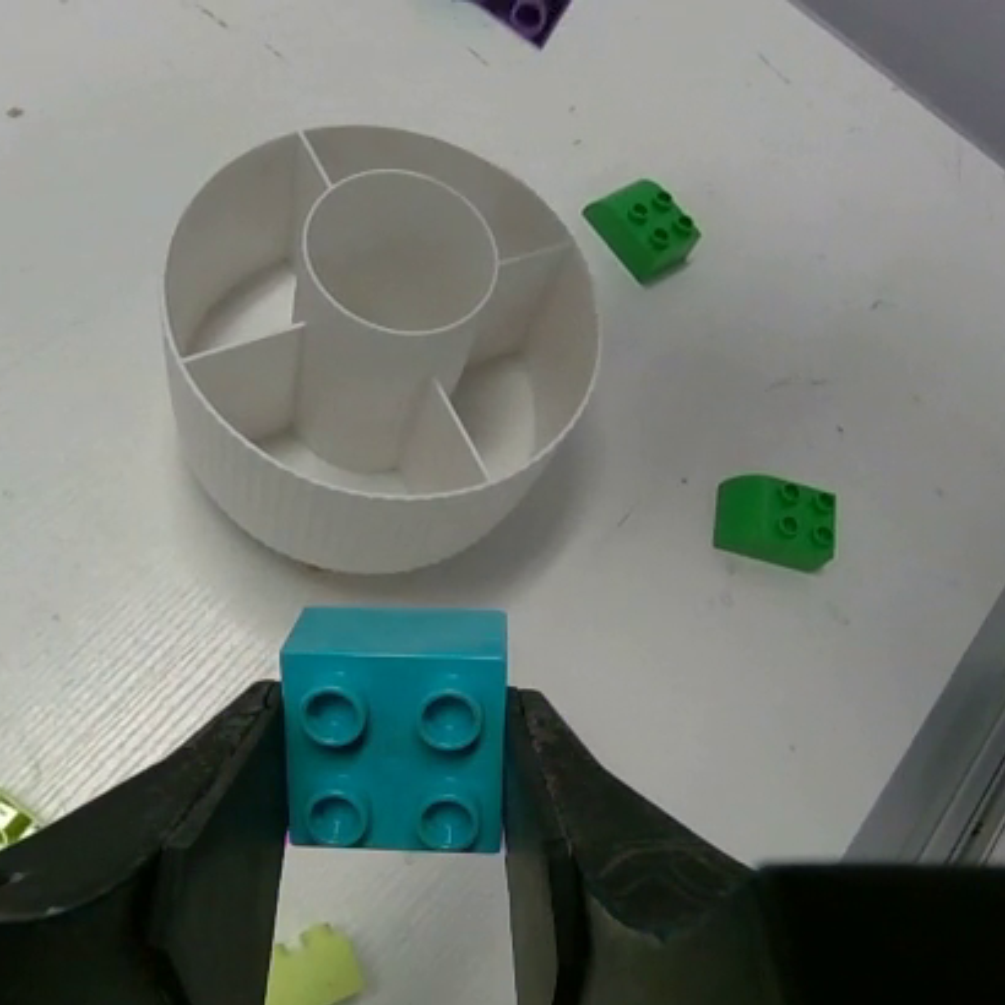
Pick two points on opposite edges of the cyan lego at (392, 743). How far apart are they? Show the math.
Actual size: about 3.4 cm
Endpoints: (389, 846), (396, 609)
Size in pixels = sqrt((396 - 389)^2 + (846 - 609)^2) = 237 px
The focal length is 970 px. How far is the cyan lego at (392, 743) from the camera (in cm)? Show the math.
Depth = focal length * actual size / size in pixels = 970 * 3.4 / 237 = 13.9 cm
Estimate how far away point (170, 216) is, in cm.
42.4
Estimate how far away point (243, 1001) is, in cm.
10.8
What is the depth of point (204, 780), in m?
0.10
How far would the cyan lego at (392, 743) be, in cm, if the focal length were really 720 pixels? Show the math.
Depth = focal length * actual size / size in pixels = 720 * 3.4 / 237 = 10.3 cm
